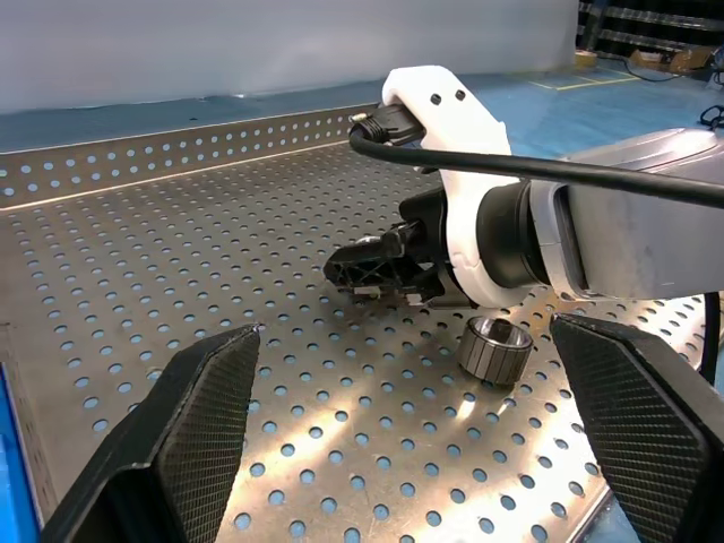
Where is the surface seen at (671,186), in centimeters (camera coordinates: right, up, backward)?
(7.7, 2.2, -11.2)

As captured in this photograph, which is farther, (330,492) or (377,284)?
(377,284)

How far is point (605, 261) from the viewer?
0.511ft

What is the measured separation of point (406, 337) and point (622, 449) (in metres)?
0.22

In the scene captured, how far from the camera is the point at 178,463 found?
64 millimetres

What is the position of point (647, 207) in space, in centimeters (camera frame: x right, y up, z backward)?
(8.9, 2.1, -13.9)

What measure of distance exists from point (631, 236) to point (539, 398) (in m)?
0.15

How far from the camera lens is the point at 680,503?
0.06 metres

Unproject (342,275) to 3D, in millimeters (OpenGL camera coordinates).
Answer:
(-14, 0, -292)

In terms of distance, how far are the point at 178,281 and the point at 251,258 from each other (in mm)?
57

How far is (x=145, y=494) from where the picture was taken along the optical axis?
5.9 centimetres

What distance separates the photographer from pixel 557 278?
17.3cm

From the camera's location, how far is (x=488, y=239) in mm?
200

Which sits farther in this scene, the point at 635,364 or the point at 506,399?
the point at 506,399

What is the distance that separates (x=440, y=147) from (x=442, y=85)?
0.093ft

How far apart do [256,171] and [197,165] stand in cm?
5.8

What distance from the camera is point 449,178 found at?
8.21 inches

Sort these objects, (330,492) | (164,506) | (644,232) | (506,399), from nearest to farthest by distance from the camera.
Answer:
(164,506)
(644,232)
(330,492)
(506,399)

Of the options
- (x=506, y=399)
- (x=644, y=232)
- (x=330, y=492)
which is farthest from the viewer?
(x=506, y=399)

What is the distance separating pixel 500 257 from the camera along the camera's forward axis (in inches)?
7.84

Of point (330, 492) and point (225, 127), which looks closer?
point (330, 492)

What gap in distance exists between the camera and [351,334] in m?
0.29

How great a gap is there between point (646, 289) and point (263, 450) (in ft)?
0.59
